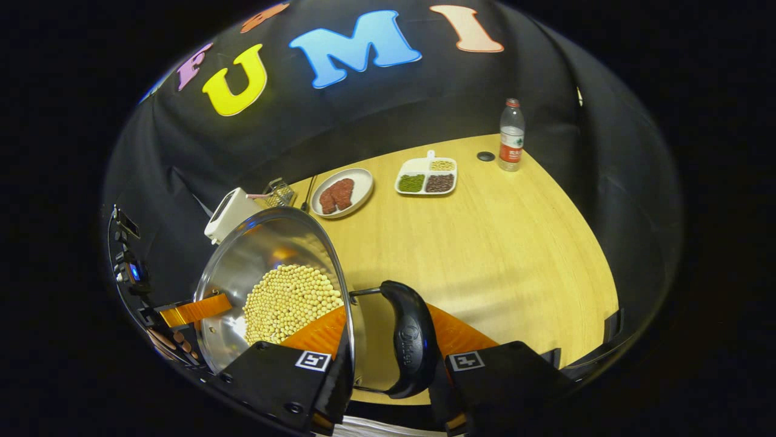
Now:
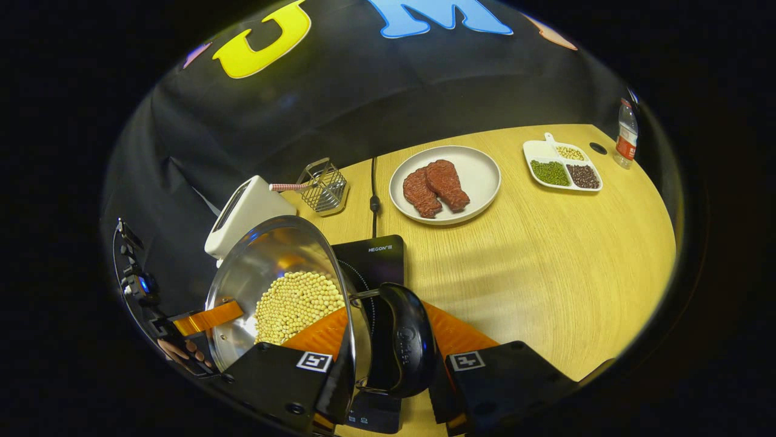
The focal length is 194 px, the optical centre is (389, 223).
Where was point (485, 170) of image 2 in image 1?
[367, 184]
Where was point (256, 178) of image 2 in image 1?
[238, 189]
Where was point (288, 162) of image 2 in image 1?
[259, 177]
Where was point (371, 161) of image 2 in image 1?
[311, 179]
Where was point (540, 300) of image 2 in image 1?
[371, 260]
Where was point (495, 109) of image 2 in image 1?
[395, 136]
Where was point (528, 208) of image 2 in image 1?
[384, 207]
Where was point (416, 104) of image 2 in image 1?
[337, 138]
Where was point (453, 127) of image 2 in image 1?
[364, 153]
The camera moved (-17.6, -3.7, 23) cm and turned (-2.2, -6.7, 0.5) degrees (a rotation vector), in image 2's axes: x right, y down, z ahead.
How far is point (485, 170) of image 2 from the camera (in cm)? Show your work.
Same point in image 1: (367, 184)
Lens distortion: too large to triangulate
Depth by eye ≈ 31.6 cm
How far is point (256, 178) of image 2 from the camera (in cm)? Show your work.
Same point in image 1: (238, 189)
Lens distortion: too large to triangulate
Depth by eye ≈ 36.9 cm
